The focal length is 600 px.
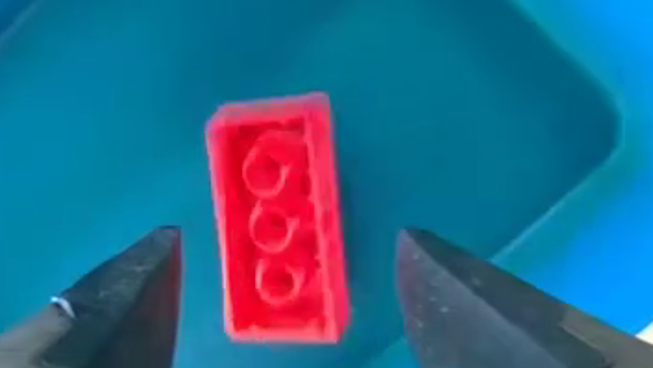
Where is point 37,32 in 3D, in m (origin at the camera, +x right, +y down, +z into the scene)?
(-0.101, -0.053, 0.196)

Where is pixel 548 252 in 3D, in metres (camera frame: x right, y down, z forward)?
(0.067, 0.021, 0.195)

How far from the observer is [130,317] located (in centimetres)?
6.9

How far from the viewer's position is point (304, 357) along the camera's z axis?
0.670 feet

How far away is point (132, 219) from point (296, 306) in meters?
0.07

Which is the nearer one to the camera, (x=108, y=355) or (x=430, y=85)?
(x=108, y=355)

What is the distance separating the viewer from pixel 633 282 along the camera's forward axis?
149mm

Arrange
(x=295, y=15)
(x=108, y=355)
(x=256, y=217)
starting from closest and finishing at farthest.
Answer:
1. (x=108, y=355)
2. (x=256, y=217)
3. (x=295, y=15)

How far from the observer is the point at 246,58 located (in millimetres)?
196

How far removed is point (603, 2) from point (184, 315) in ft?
0.52

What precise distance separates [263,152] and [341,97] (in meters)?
0.04

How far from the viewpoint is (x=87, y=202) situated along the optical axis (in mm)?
201

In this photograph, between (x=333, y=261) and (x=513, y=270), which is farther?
(x=513, y=270)

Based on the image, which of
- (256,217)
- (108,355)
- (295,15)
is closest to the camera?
(108,355)

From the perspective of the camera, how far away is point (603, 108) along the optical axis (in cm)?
19.5

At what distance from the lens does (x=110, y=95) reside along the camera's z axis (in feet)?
0.65

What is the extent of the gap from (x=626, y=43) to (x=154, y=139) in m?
0.14

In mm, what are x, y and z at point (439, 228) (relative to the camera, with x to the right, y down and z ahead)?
(35, 14, 200)

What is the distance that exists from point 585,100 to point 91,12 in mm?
163

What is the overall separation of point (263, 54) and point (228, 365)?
0.11m

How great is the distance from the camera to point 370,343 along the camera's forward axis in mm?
204

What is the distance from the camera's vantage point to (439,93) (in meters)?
0.20

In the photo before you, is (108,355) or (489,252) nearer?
(108,355)
